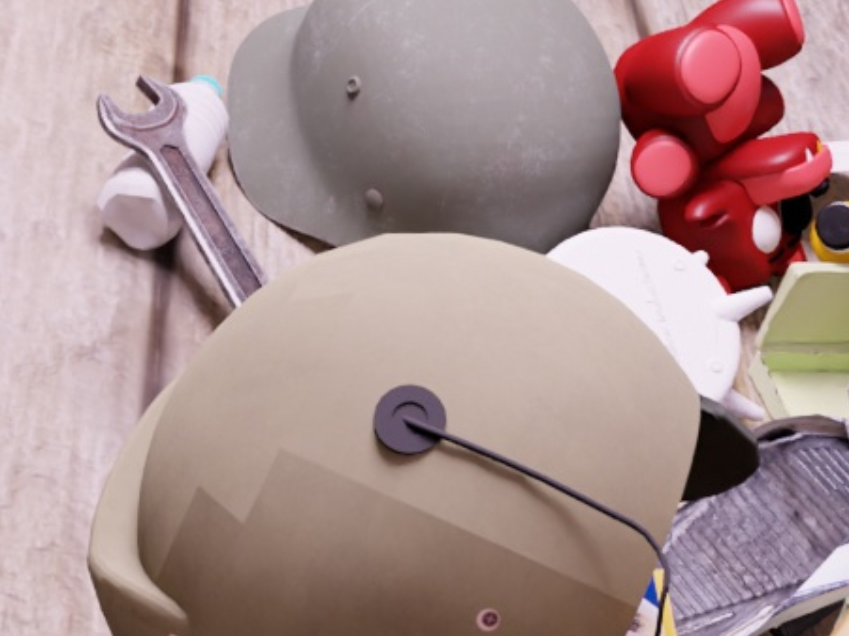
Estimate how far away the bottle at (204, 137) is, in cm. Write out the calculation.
Edges: (221, 86), (114, 236)
True size ≈ 10.3 cm
Size in the image = sqrt((221 - 114)^2 + (236 - 86)^2) = 184 px
Focal length ≈ 1730 px
Distance = focal length * true size / size in the image = 1730 * 10.3 / 184 = 96.8 cm
